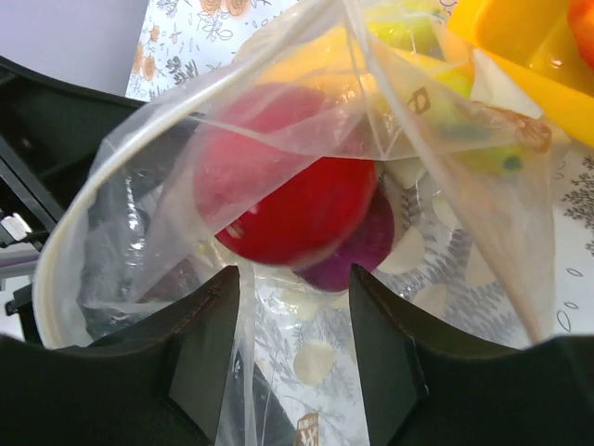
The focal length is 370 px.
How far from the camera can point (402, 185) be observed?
0.219m

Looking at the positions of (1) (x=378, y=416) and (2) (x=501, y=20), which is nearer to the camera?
(1) (x=378, y=416)

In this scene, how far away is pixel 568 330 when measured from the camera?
0.552 ft

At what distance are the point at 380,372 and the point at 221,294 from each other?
51 millimetres

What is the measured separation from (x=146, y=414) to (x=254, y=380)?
0.298 metres

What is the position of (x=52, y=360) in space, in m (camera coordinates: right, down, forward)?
(-0.028, 0.015, 0.041)

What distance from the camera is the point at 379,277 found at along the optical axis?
23.6cm

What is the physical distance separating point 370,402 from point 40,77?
0.173 m

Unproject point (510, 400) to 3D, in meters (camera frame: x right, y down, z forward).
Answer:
(0.025, 0.020, 0.042)

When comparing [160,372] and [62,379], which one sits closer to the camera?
[62,379]

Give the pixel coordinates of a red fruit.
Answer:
(289, 209)

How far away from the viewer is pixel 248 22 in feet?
0.986

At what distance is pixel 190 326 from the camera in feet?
0.278

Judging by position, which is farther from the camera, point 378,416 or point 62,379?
point 378,416

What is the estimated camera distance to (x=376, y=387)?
0.313 feet

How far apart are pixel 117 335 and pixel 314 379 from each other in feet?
0.767

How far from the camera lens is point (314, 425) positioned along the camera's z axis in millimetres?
289

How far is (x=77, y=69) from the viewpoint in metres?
0.458
